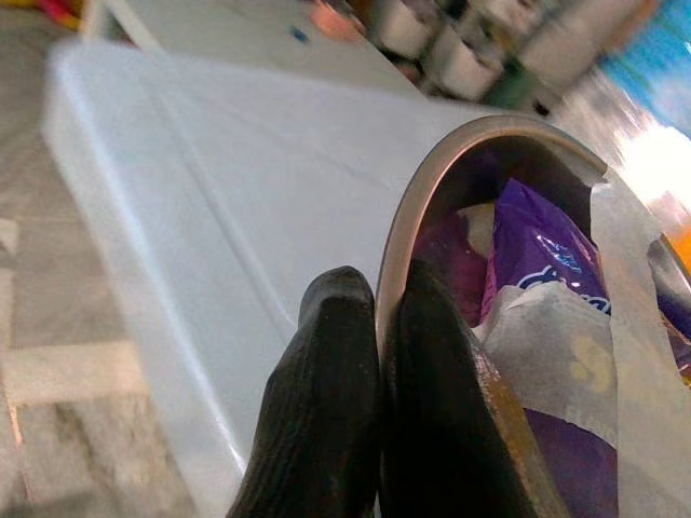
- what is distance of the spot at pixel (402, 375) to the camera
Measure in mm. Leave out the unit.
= 68
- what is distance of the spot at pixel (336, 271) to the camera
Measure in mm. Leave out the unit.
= 84
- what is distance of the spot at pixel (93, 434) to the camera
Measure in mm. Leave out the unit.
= 706
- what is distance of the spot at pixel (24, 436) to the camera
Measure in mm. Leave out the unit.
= 668
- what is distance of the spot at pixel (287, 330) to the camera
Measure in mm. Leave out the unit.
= 141
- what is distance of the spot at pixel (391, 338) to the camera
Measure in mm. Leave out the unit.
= 75
